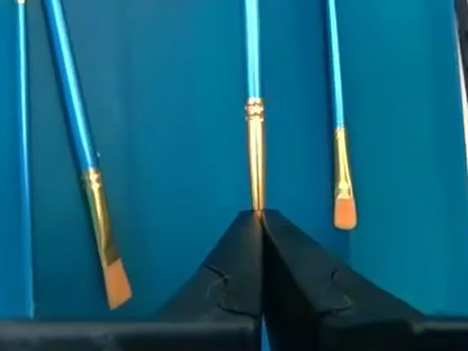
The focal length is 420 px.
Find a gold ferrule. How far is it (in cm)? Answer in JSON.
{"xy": [93, 185], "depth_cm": 17.2}
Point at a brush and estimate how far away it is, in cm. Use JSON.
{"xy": [119, 292], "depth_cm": 17.6}
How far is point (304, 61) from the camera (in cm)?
22.9
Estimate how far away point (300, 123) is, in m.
0.225
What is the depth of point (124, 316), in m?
0.179
